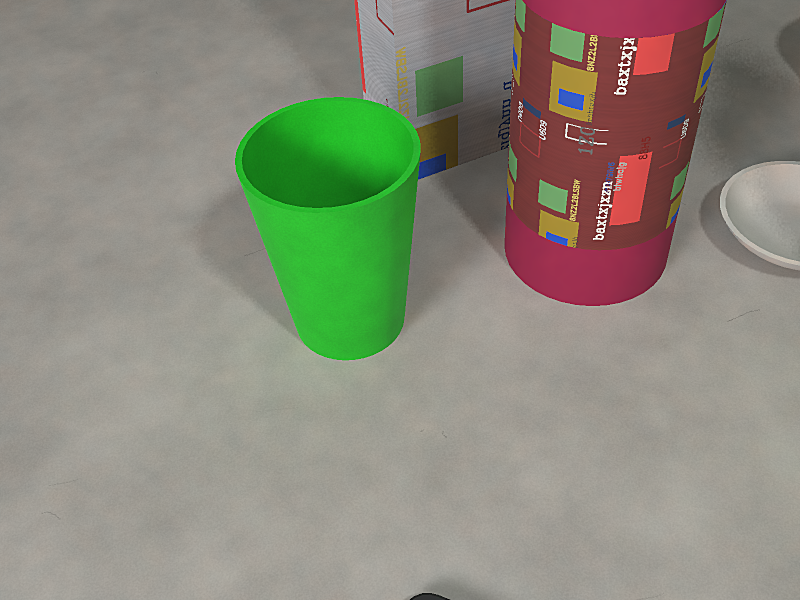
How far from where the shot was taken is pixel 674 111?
0.389 metres

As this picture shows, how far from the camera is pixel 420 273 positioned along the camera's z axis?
493mm

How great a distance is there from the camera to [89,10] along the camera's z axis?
2.318 feet

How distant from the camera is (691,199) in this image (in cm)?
52.2

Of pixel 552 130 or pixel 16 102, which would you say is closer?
pixel 552 130

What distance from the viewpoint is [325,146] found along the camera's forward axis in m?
0.434

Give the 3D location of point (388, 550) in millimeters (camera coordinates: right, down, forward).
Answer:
(-5, 105, 382)

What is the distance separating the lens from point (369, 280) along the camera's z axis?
40.8 centimetres

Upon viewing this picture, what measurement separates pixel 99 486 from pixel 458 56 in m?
0.288

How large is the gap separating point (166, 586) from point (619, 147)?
0.267 m

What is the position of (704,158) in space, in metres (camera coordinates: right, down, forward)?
(0.183, -0.085, 0.547)

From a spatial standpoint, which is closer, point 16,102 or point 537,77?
point 537,77

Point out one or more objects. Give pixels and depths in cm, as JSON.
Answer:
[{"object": "cup", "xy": [339, 246], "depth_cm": 38.4}]

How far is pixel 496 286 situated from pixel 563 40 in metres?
0.151

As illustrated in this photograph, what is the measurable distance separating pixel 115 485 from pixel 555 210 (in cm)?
23.9

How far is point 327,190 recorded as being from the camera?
0.450m

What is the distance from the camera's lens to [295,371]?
451 millimetres

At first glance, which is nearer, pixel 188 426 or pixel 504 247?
pixel 188 426
